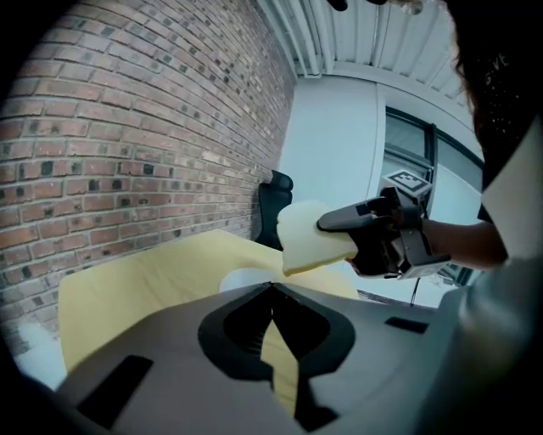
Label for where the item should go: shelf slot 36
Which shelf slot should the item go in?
It should go in shelf slot 36.
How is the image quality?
Soft, with fisheye distortion and dark corners
What's the spatial distance between the bread at (307, 238) and the plate at (243, 279)?
8.3 inches
Hey, which is nearer the camera, the bread at (307, 238) or the plate at (243, 279)?
the bread
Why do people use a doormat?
To wipe dirt off their shoes
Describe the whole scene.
A wide-angle view shows a yellow table surface beside a brick wall, with a black chair behind it. On the right, an arm reaches in with a dark gripping device holding a pale yellow slice that looks like bread. White walls and a window are in the background.
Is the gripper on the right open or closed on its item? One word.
Closed
I need the actual distance from pixel (232, 116) to pixel (289, 177), not the on-screen one.
33.6 inches
distance from pixel (268, 108) to pixel (383, 170)?
63.7 inches
